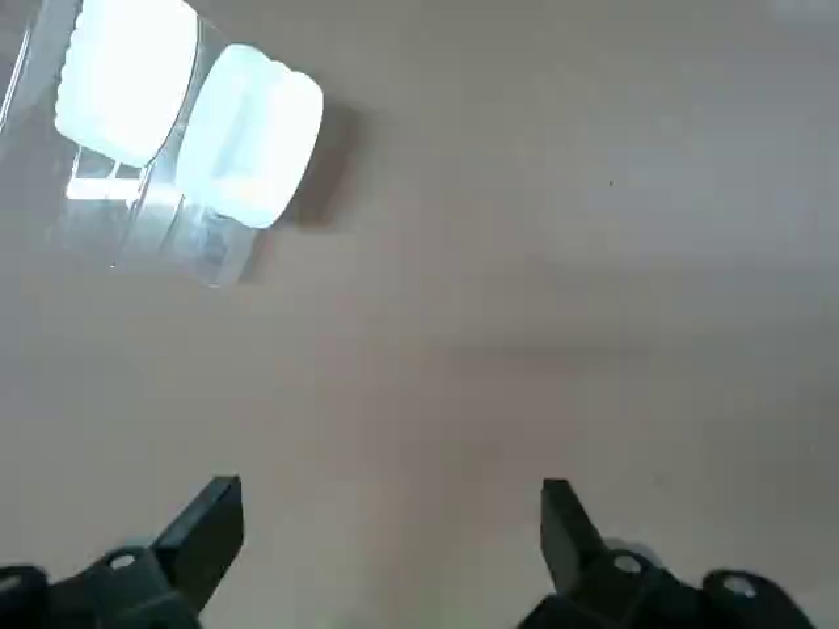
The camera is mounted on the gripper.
Query: To aim the TCP right at the boxes near (251,131), is that up or down in the image?
Result: Up.
Query: Left of the end effector or right of it, where's the boxes near (251,131)?
Result: Left.
Query: How far forward must the end effector still travel before its fingertips draw even with the boxes near (251,131)?
Result: ~34.7 cm.
